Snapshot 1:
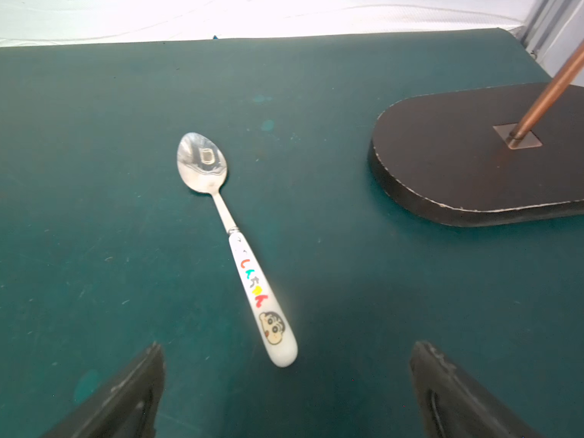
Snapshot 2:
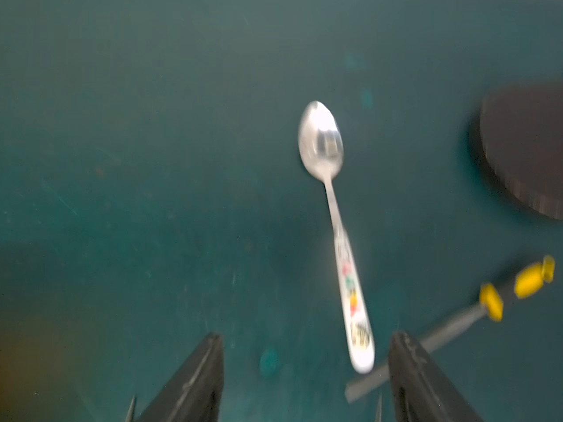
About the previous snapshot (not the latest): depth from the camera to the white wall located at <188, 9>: 37.1 centimeters.
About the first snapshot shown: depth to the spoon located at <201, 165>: 22.1 centimeters.
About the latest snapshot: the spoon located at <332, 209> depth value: 24.3 centimeters.
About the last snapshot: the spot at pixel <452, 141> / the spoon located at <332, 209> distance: 14.3 centimeters.
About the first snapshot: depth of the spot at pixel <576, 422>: 13.8 centimeters.
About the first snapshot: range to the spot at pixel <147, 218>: 20.8 centimeters.
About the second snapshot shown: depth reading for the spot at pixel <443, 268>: 23.7 centimeters.
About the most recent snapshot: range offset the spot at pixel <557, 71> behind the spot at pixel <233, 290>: 8.9 centimeters.
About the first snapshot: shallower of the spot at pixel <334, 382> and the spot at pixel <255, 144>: The spot at pixel <334, 382>.
